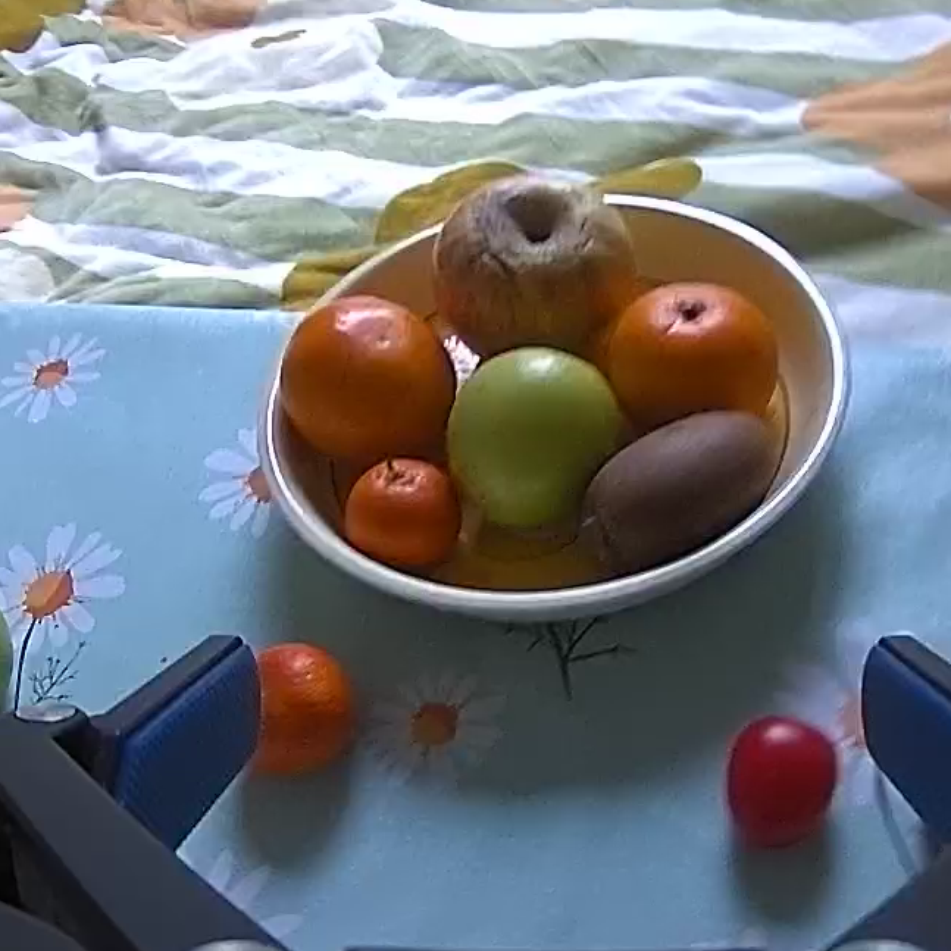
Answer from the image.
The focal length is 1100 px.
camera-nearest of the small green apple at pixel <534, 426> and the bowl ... small green apple
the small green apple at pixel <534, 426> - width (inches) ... 1.9
